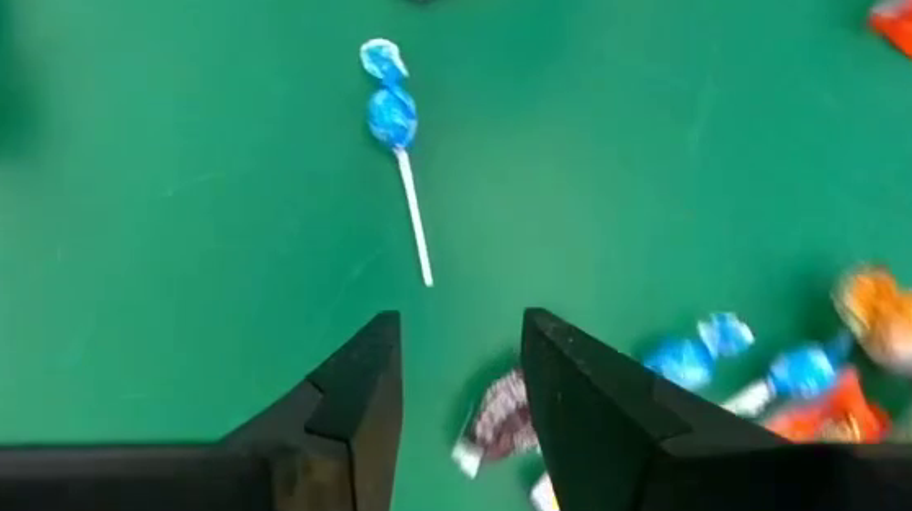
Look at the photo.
In the wrist camera image, pointing straight at the blue lollipop @ (391,118) requires the gripper to move up.
Counting only the direction the gripper points, the blue lollipop @ (391,118) is ahead of the jaw tips by 0.112m.
Taken left-right from the claw, the blue lollipop @ (391,118) is located 0.016m to the left.
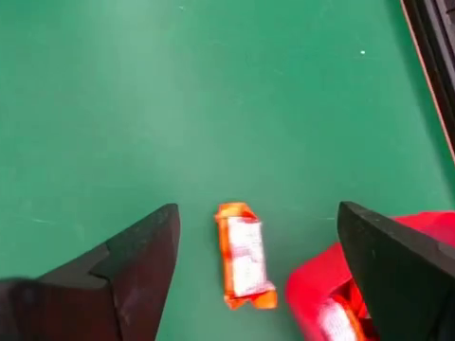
In the wrist camera image, pointing straight at the orange-red candy @ (244,255) requires the gripper to move down.
Counting only the direction the gripper points, the orange-red candy @ (244,255) is ahead of the jaw tips by 0.081m.
